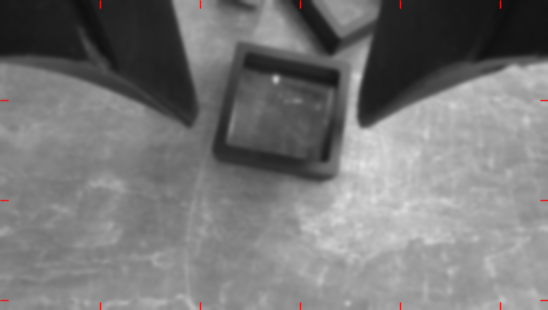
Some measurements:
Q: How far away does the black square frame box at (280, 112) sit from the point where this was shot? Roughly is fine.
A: 7in
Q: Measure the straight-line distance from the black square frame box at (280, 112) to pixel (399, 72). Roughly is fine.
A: 3in
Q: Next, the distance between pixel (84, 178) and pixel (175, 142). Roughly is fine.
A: 2in
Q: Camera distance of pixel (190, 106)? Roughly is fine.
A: 5in
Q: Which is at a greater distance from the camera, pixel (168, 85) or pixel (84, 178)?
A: pixel (84, 178)
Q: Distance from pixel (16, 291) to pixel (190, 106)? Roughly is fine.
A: 5in
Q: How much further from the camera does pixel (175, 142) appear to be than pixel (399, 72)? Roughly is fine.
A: 3in
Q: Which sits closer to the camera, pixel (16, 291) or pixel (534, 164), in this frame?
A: pixel (16, 291)
